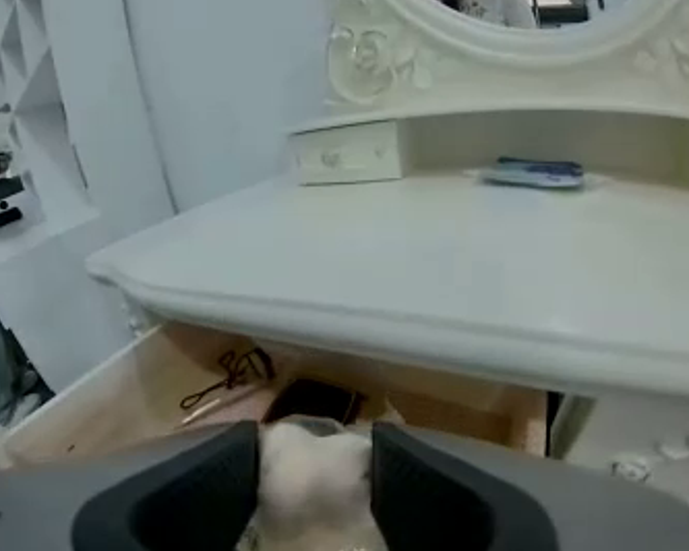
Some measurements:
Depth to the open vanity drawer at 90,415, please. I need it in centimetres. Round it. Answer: 20 cm.
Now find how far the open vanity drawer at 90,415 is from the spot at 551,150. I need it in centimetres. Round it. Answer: 60 cm.
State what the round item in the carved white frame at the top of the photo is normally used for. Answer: It is a mirror, normally used for looking at your reflection.
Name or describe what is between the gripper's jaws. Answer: A soft, pale, fluffy object
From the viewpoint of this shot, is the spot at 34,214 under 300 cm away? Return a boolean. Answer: True
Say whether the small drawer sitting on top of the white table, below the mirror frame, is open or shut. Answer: The small drawer on top of the table is shut.
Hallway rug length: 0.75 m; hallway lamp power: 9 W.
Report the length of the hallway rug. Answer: The hallway rug is 0.75 m long.
